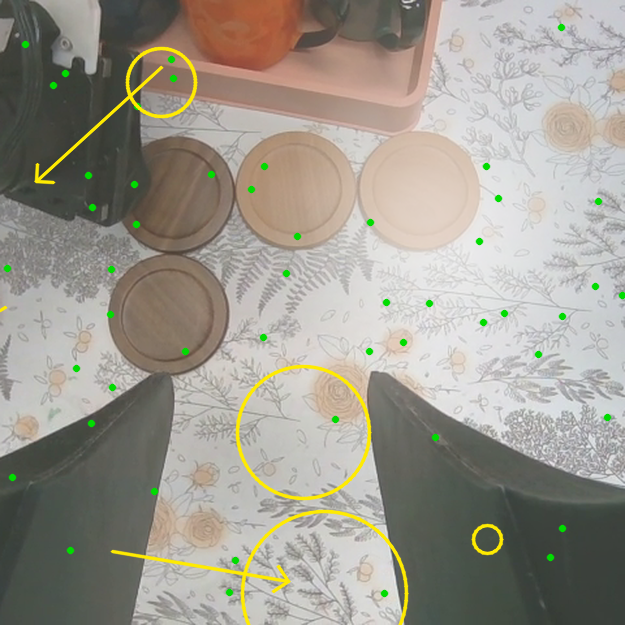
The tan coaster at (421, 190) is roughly 90 millimeters across.
